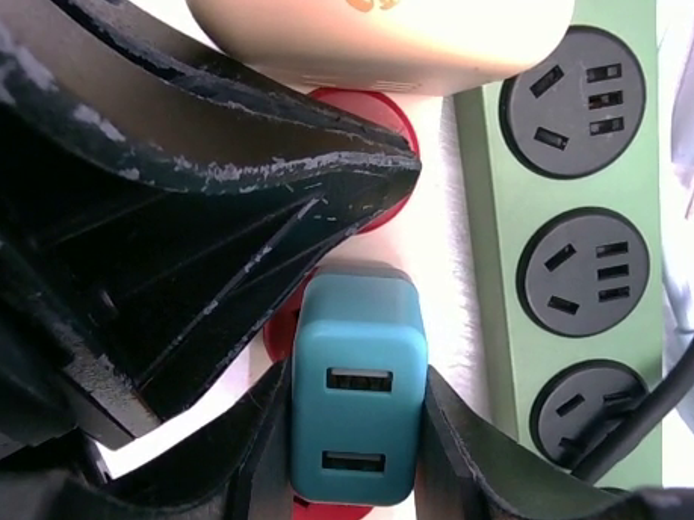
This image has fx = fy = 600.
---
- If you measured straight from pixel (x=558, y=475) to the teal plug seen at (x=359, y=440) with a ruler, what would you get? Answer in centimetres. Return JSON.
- {"answer_cm": 4.7}
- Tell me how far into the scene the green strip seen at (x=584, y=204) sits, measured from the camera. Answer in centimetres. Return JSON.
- {"answer_cm": 15.9}
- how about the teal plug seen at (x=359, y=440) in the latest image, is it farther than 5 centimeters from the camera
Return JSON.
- {"answer": true}
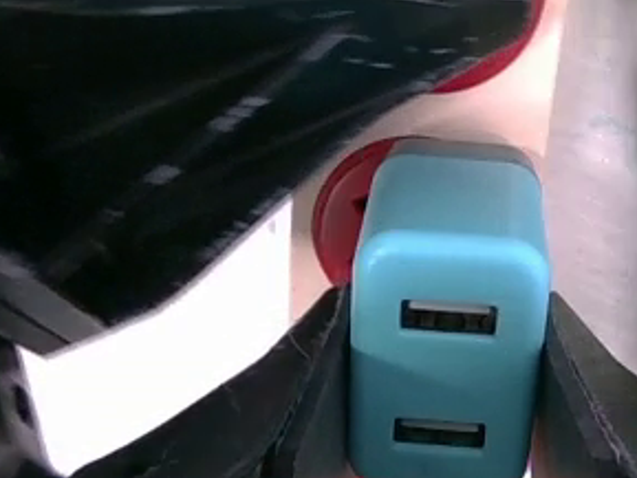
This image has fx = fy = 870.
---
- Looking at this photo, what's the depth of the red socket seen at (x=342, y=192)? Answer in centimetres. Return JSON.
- {"answer_cm": 15.8}
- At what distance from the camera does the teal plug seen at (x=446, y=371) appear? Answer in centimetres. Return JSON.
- {"answer_cm": 12.1}
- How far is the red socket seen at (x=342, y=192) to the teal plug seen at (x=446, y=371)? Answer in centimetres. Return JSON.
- {"answer_cm": 4.8}
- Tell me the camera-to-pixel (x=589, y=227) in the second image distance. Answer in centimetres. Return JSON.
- {"answer_cm": 18.2}
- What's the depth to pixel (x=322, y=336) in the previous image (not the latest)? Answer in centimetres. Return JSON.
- {"answer_cm": 11.3}
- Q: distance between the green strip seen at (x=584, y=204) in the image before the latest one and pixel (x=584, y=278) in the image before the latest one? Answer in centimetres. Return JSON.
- {"answer_cm": 2.0}
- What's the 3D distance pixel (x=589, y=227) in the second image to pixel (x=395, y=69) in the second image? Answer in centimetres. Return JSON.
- {"answer_cm": 7.8}
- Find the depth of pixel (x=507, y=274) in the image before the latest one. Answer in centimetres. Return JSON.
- {"answer_cm": 16.3}
